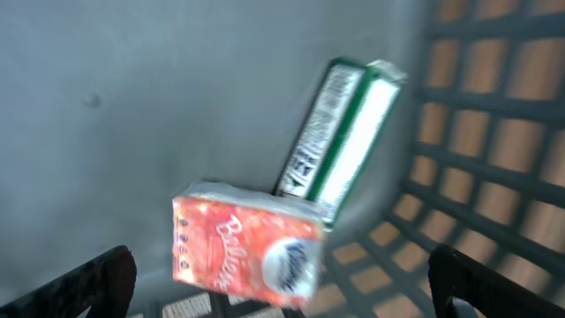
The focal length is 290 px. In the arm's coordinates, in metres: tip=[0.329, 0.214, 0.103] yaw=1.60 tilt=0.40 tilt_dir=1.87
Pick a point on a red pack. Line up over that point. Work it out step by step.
Red pack: pixel (250, 233)
Going straight down, the gripper lands at: (250, 210)
Error right in the picture ≈ 0.000 m
Error up in the picture ≈ -0.010 m
Picture right, in the arm's axes = (cos(yaw), sin(yaw)) = (cos(1.60), sin(1.60)) = (-0.029, 1.000)
Picture up, in the arm's axes = (-sin(yaw), cos(yaw)) = (-1.000, -0.029)
Move = error right · picture right + error up · picture up = 0.000 · (-0.029, 1.000) + (-0.010) · (-1.000, -0.029) = (0.010, 0.000) m
Goal = tip + move = (0.329, 0.214) + (0.010, 0.000) = (0.339, 0.214) m
Distance to move = √(0.010² + 0.000²) = 0.010 m
Lined up before moving (within 0.02 m)? 0.010 < 0.02, so yes
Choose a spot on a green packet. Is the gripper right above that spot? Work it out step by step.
Green packet: pixel (357, 93)
Going straight down, the gripper lands at: (250, 210)
Error right in the picture ≈ 0.063 m
Error up in the picture ≈ 0.046 m
Picture right, in the arm's axes = (cos(yaw), sin(yaw)) = (cos(1.60), sin(1.60)) = (-0.029, 1.000)
Picture up, in the arm's axes = (-sin(yaw), cos(yaw)) = (-1.000, -0.029)
Move = error right · picture right + error up · picture up = 0.063 · (-0.029, 1.000) + 0.046 · (-1.000, -0.029) = (-0.048, 0.062) m
Goal = tip + move = (0.329, 0.214) + (-0.048, 0.062) = (0.281, 0.276) m
Distance to move = √((-0.048)² + 0.062²) = 0.078 m
Lined up (within 0.02 m)? 0.078 ≥ 0.02, so no
